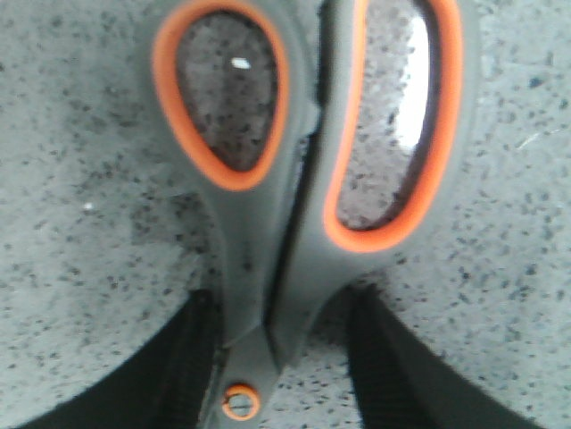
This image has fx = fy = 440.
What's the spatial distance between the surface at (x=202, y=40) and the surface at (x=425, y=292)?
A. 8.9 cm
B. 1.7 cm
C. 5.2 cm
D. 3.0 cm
A. 8.9 cm
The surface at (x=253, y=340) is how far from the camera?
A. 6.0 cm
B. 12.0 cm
B. 12.0 cm
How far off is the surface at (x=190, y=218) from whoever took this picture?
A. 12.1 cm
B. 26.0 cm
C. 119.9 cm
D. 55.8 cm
A. 12.1 cm
